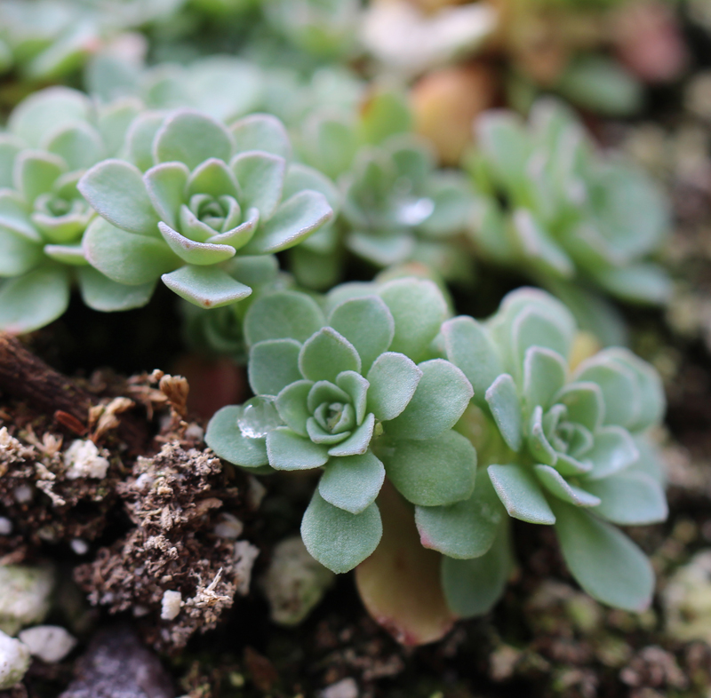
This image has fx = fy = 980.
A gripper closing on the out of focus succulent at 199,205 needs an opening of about 0.027 m.
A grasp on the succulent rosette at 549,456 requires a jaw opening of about 0.028 m.
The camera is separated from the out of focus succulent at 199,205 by 0.112 m.
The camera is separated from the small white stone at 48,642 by 0.110 m.
